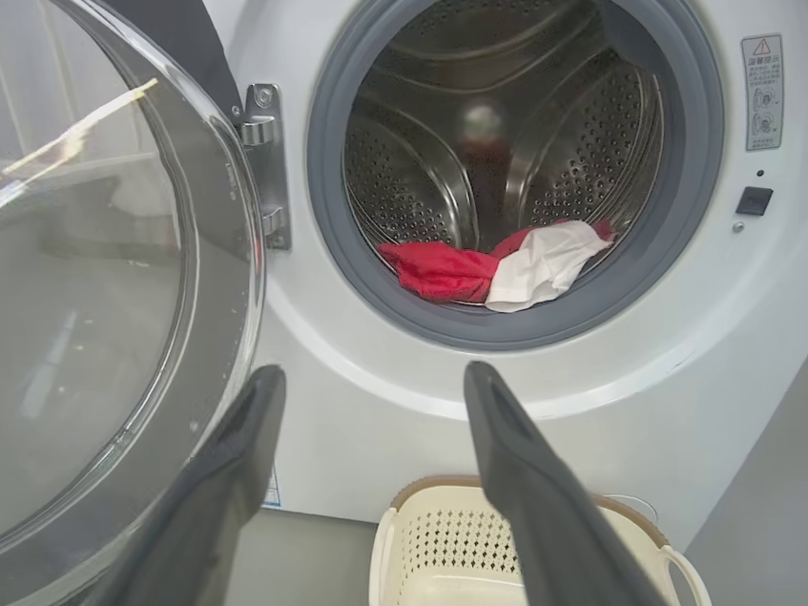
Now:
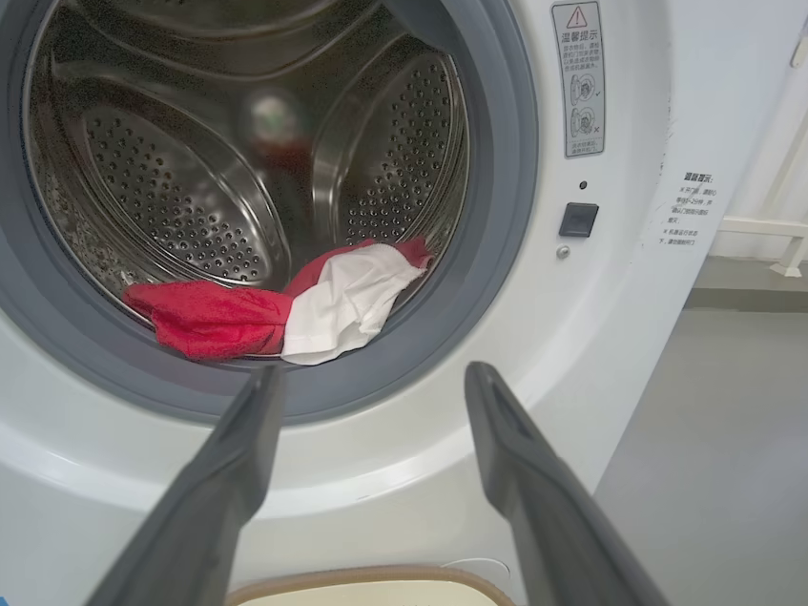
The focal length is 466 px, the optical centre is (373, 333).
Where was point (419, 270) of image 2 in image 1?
[606, 242]
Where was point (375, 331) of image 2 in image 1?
[564, 288]
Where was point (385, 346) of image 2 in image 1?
[571, 301]
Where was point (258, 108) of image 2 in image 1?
[470, 115]
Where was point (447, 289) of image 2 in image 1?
[630, 258]
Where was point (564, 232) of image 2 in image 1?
[740, 210]
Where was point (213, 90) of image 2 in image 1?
[437, 101]
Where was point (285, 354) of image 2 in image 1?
[488, 302]
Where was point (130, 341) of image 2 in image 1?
[387, 278]
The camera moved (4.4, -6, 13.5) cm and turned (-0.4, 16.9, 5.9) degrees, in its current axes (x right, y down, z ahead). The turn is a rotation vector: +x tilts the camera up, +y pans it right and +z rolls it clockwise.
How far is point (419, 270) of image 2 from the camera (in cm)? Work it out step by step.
Same point in image 1: (606, 242)
Lens distortion: small
Without the rotation = (606, 242) rotated by (0.4, -16.9, -5.9) degrees = (443, 232)
Parallax in y = 232 - 270 = -38 px
Pixels from centre = 232 - 333 = -101 px
Depth = (focal length * move down - pixels from centre * move ahead) / parallax = (466 * (-6) - (-101) * 13.5) / (-38) = (-2796 - (-1363.5)) / (-38) = -1432.5 / (-38) = 37.7 cm
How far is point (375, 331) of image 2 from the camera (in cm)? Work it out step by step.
Same point in image 1: (564, 288)
Lens distortion: small
Without the rotation = (564, 288) rotated by (0.4, -16.9, -5.9) degrees = (412, 277)
Parallax in y = 277 - 331 = -54 px
Pixels from centre = 277 - 333 = -56 px
Depth = (focal length * move down - pixels from centre * move ahead) / parallax = (466 * (-6) - (-56) * 13.5) / (-54) = (-2796 - (-756)) / (-54) = -2040 / (-54) = 37.8 cm
